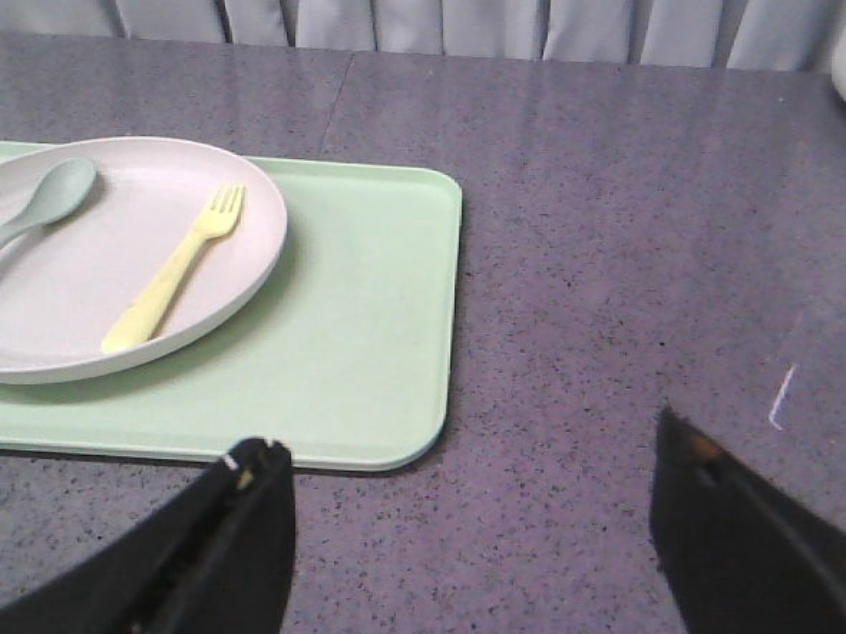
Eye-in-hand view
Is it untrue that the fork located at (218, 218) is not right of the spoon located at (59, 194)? yes
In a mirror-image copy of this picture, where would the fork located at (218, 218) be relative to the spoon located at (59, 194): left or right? left
